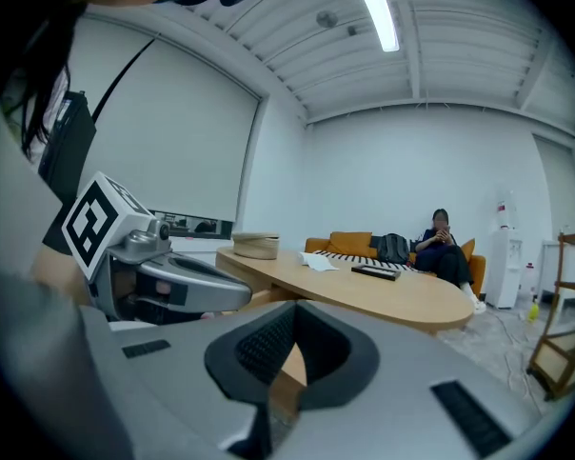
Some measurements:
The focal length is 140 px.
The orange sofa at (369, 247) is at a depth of 153 cm.
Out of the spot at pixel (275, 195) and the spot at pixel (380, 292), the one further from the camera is the spot at pixel (275, 195).
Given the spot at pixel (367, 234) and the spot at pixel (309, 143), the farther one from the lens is the spot at pixel (309, 143).
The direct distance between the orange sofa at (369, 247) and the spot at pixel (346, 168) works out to 122 cm.
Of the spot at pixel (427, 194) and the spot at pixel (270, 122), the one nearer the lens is the spot at pixel (427, 194).
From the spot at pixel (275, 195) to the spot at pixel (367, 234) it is 133 cm.
